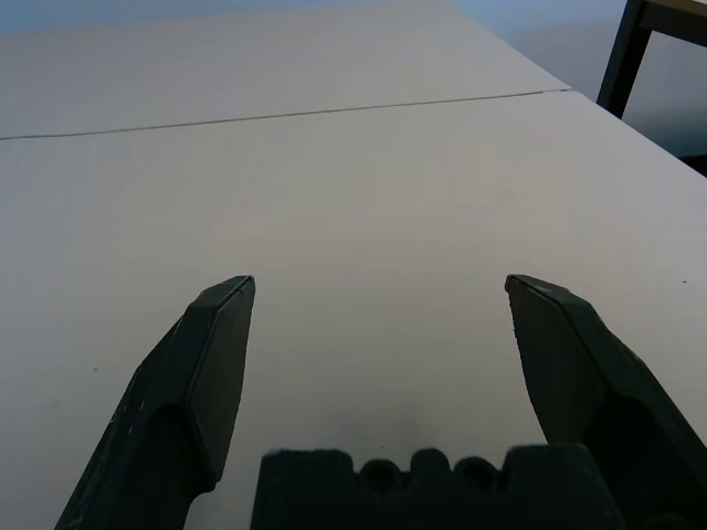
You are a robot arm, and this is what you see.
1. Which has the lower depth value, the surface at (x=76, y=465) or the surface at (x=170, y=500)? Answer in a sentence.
Of the surface at (x=76, y=465) and the surface at (x=170, y=500), the shallower in depth is the surface at (x=170, y=500).
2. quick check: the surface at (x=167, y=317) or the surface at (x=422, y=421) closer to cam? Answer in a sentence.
Looking at the surface at (x=167, y=317) and the surface at (x=422, y=421), the camera sits closer to the surface at (x=422, y=421).
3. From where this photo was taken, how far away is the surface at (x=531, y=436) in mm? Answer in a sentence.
The depth of the surface at (x=531, y=436) is 163 mm.
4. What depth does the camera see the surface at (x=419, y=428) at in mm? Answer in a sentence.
The distance between the lens and the surface at (x=419, y=428) is 171 mm.
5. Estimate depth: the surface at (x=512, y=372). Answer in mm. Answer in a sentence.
From the lens, the surface at (x=512, y=372) is about 188 mm away.
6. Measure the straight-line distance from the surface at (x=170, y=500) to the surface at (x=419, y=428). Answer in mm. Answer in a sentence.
distance from the surface at (x=170, y=500) to the surface at (x=419, y=428) is roughly 116 mm
